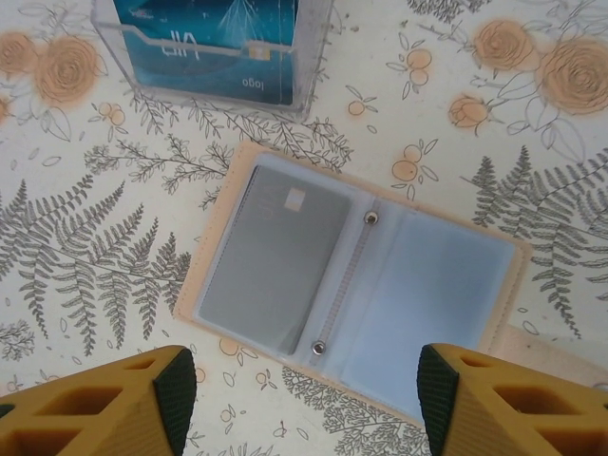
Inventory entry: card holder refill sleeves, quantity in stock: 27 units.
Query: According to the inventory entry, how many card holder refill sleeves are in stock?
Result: There are 27 units of card holder refill sleeves in stock.
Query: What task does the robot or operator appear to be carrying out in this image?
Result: The task appears to involve handling cards, possibly placing them into or removing them from a card holder.
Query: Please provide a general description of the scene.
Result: An open holder with clear sleeves and a metal binding lies on a surface patterned with ferns and roses, and a grey card rests on its left side. A clear container holding a teal card with printed lettering stands near the top edge of the image. Two yellow and black gripper fingers are visible at the bottom corners.
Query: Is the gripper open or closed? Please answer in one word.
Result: Open
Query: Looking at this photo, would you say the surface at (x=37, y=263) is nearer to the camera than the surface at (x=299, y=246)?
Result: no
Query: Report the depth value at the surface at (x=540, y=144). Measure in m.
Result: 0.188 metres
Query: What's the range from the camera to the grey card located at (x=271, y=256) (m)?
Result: 0.192 metres
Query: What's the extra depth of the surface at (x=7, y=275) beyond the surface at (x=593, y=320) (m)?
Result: 0.048 metres
